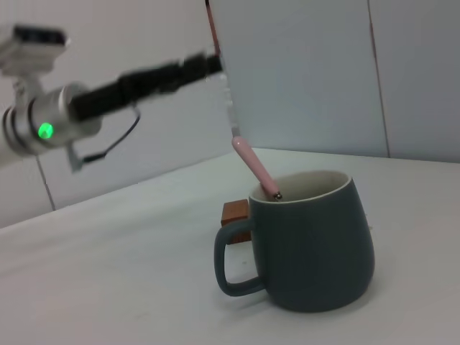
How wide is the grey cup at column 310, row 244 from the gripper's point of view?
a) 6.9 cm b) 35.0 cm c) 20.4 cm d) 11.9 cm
d

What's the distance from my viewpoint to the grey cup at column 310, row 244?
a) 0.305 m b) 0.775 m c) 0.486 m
a

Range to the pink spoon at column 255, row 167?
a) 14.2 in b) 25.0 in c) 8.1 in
a

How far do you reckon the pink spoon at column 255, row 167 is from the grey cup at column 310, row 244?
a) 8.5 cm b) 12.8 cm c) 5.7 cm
a

